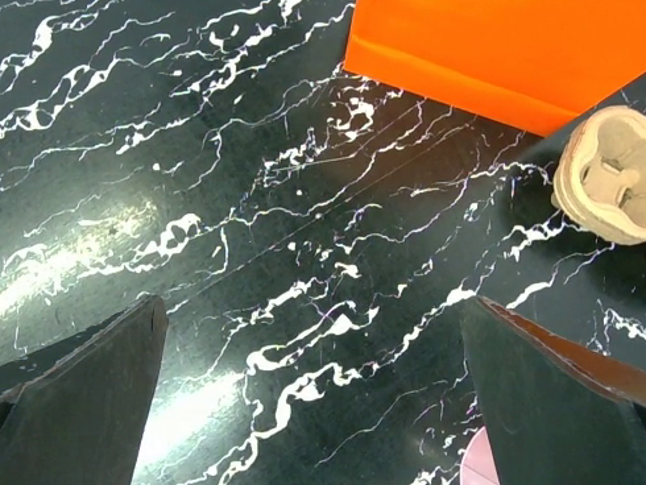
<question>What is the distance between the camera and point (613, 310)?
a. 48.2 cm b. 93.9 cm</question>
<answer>a. 48.2 cm</answer>
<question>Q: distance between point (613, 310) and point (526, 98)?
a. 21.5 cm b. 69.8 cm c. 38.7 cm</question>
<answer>a. 21.5 cm</answer>
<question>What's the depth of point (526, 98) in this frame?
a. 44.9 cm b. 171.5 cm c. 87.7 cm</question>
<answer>a. 44.9 cm</answer>
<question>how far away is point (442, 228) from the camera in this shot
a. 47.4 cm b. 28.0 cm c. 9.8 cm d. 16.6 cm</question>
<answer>a. 47.4 cm</answer>
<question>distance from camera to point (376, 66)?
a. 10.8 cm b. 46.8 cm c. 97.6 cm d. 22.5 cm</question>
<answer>b. 46.8 cm</answer>
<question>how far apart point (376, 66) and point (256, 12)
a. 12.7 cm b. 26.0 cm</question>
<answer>a. 12.7 cm</answer>
